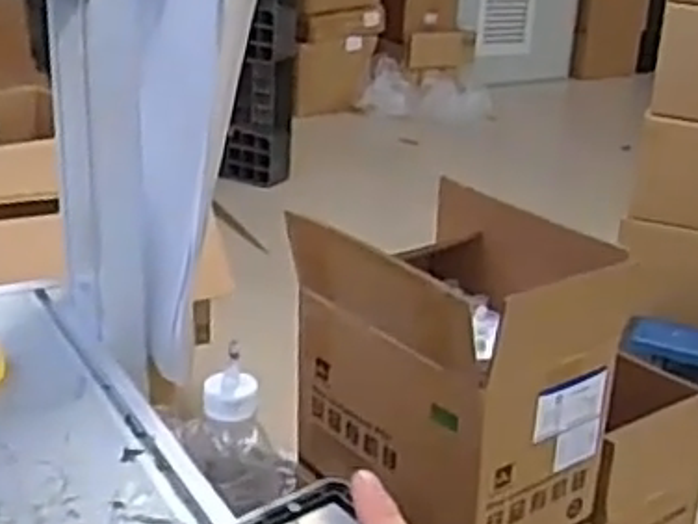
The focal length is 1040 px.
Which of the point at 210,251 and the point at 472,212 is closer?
the point at 472,212

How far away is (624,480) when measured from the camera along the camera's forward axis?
4.716ft

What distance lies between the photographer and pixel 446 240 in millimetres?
1355

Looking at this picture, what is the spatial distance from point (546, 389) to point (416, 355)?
0.145 m

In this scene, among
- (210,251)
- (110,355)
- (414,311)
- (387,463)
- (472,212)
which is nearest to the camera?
(110,355)

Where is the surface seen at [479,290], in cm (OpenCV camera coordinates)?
(16.8, 3.7, 132.8)

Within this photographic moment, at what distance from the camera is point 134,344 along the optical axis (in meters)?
0.766

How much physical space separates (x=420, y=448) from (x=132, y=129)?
22.50 inches

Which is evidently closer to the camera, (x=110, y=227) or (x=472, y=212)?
(x=110, y=227)

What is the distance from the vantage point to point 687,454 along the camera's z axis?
139.8cm

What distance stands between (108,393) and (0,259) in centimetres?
130.2

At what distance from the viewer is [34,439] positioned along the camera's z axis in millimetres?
645

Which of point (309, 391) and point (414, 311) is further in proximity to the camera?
point (309, 391)

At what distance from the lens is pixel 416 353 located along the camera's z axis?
111.9cm

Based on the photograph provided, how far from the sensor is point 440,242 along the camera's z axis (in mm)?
1358

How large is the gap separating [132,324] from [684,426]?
893 millimetres

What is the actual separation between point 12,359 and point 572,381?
62.2cm

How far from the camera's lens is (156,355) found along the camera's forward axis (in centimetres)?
76.3

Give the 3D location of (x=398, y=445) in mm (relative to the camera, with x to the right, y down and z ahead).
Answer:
(57, 209, 1189)

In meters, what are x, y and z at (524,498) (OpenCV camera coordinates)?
(0.197, 0.266, 1.156)

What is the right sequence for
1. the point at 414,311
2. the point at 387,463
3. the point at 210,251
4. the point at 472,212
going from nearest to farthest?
the point at 414,311
the point at 387,463
the point at 472,212
the point at 210,251

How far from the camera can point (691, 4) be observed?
2.737 metres

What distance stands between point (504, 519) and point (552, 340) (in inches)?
8.96
